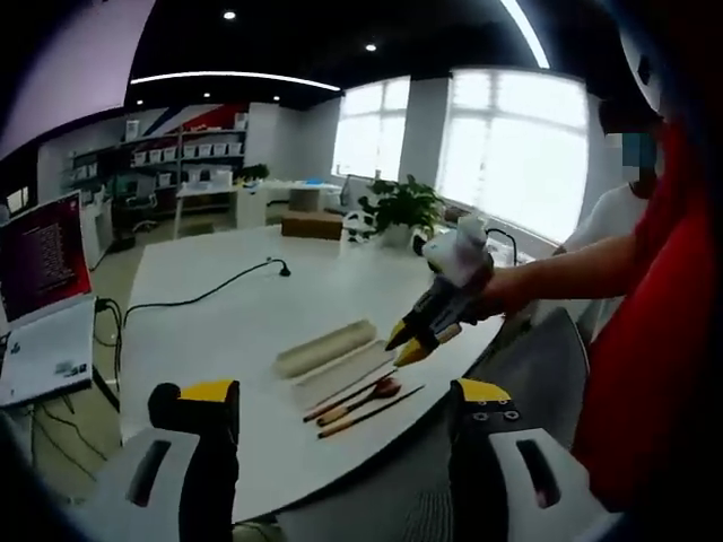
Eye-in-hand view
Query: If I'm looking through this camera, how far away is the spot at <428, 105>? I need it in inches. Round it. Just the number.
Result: 99
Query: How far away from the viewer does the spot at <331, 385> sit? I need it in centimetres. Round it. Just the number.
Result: 41
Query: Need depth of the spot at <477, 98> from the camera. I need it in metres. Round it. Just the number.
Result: 2.00
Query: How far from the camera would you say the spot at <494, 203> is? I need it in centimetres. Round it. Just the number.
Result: 227
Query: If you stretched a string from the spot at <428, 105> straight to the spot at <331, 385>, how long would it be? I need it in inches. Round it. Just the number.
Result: 134
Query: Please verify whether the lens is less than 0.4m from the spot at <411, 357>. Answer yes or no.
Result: Yes
